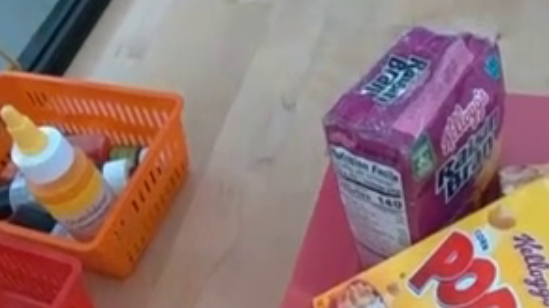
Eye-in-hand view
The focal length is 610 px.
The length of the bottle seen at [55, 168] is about 7.2 centimetres.
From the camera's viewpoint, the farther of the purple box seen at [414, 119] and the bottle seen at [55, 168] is the bottle.
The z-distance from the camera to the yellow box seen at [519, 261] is 23.5 centimetres.
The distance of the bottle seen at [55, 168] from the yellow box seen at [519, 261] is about 22.3 centimetres.
